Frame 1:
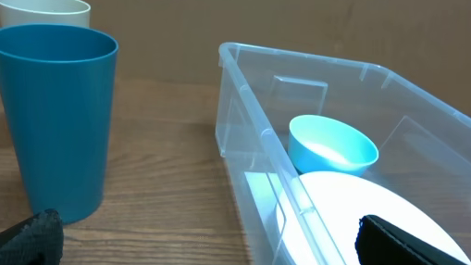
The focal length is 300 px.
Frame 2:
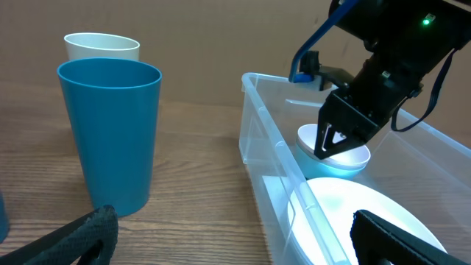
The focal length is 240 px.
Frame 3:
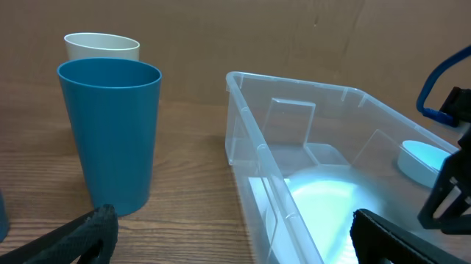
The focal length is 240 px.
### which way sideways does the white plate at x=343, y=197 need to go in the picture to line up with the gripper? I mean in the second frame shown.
Left.

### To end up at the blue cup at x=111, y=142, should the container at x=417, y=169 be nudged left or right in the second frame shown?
Left.

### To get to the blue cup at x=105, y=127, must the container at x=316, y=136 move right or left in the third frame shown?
Left.

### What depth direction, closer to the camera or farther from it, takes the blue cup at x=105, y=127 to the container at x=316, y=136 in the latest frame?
Farther.

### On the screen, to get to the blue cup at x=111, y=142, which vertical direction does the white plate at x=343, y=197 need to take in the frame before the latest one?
Up.

